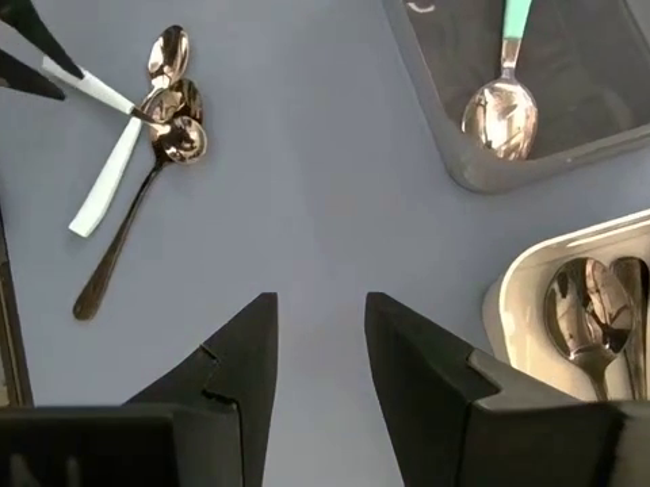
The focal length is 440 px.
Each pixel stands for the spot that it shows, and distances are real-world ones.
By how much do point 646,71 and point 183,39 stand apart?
0.920 ft

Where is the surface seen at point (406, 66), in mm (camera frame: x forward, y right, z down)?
(278, 50, -109)

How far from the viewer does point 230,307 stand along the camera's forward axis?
27.0cm

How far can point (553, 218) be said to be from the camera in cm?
25.2

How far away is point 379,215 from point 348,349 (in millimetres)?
80

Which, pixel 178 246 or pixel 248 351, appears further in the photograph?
pixel 178 246

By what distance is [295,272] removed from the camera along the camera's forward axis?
0.268m

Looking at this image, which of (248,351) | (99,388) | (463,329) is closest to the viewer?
(248,351)

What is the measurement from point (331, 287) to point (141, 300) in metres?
0.124

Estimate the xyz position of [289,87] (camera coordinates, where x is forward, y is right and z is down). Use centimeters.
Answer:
(28.7, -2.4, -10.1)

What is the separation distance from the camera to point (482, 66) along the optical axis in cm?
26.8

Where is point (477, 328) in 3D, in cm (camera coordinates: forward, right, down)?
(25.1, 8.3, 4.7)

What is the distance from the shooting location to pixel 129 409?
0.037m

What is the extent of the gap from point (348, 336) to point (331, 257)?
0.047 metres

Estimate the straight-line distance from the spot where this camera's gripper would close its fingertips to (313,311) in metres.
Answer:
0.155

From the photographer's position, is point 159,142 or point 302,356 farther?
point 159,142

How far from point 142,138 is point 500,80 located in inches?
8.92

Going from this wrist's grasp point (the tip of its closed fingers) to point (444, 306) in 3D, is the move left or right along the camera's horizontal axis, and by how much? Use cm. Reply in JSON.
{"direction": "right", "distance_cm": 6.4}

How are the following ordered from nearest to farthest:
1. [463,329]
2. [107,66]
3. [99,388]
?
[463,329]
[99,388]
[107,66]

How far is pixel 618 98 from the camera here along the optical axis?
25.6 cm

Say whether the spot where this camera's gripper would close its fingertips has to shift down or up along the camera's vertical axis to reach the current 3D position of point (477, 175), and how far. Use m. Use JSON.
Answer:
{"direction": "up", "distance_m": 0.055}

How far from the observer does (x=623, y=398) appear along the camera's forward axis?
0.750 feet

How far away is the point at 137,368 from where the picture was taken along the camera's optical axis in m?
0.273

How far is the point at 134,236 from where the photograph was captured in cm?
28.7

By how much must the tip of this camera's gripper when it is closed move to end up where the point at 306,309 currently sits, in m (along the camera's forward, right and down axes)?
(0.154, -0.013, 0.020)

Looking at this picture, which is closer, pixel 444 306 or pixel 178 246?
pixel 444 306

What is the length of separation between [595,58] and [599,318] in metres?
0.148
